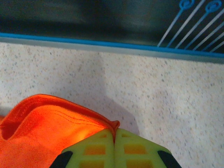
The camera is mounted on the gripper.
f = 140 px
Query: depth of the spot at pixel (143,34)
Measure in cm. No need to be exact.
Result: Approximately 24 cm.
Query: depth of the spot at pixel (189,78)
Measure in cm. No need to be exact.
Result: Approximately 24 cm.
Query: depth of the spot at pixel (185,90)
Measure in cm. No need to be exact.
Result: Approximately 23 cm.
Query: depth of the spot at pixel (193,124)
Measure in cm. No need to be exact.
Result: Approximately 22 cm.
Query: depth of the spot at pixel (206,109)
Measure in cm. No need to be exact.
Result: Approximately 23 cm.
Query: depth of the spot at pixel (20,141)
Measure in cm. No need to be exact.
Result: Approximately 17 cm.
